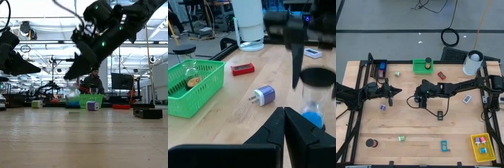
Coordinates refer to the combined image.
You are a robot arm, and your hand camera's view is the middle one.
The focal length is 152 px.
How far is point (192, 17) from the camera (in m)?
3.80
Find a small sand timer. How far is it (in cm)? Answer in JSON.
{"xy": [314, 95], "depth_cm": 18.6}
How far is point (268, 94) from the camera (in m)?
0.29
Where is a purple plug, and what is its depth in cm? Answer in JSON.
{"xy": [264, 94], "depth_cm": 29.1}
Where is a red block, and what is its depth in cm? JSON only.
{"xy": [242, 69], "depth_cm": 41.9}
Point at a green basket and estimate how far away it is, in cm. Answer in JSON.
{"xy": [173, 101], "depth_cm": 24.2}
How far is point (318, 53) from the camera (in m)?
0.50
